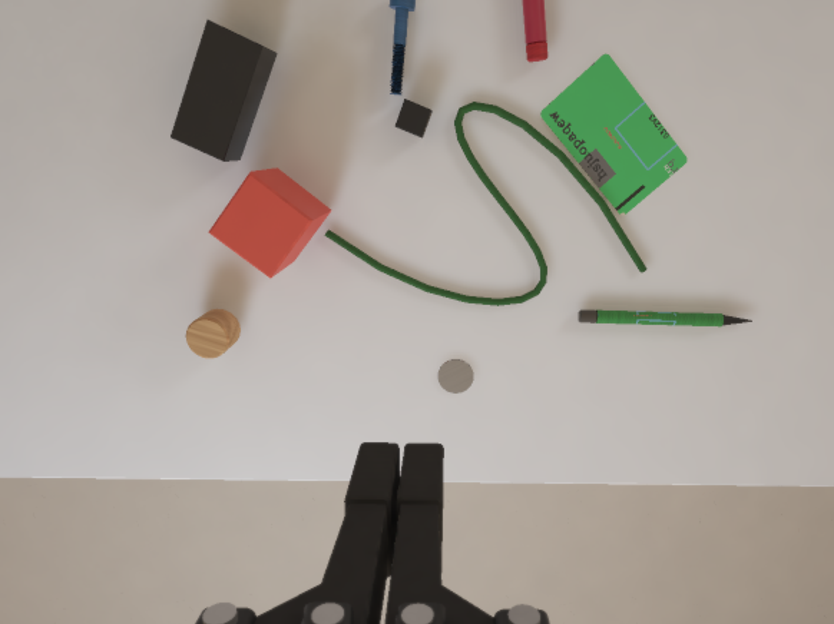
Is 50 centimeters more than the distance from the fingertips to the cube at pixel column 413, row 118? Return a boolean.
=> true
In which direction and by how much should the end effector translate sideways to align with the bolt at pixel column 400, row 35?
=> Something like 0.018 meters left.
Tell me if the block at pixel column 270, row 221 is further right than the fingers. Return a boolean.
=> false
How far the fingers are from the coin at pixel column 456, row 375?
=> Roughly 0.309 meters.
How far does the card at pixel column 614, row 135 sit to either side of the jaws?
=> About 0.114 meters right.
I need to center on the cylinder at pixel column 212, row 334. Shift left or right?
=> Left, no doubt.
